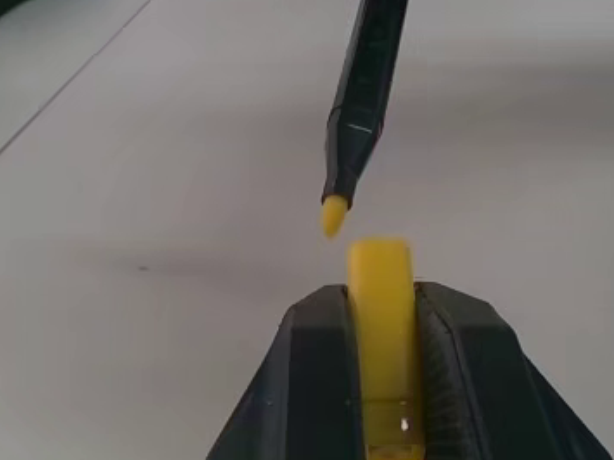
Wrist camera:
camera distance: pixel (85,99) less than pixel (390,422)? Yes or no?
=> no
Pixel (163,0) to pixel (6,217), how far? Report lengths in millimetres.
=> roughly 212 mm
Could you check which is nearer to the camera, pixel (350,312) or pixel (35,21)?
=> pixel (350,312)
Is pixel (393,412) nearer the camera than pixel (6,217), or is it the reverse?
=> It looks like pixel (393,412) is nearer.
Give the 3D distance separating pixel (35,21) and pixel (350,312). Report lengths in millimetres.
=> About 435 mm.
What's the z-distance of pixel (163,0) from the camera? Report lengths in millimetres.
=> 448 mm.
